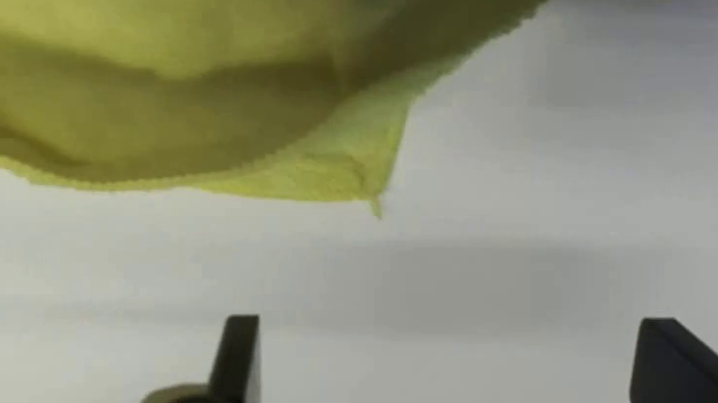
| camera range to the yellow cloth located at (124,34) (meters) | 0.204 |
| pixel (264,198) observed depth (meters) | 0.233 |
| range to pixel (544,87) (meters) | 0.222 |
| est. distance pixel (110,367) to the yellow cloth located at (124,34) (meters) | 0.136 |
| depth separation pixel (540,3) to pixel (538,157) (meters) | 0.032 |
| pixel (679,125) range from camera (meters) | 0.230 |
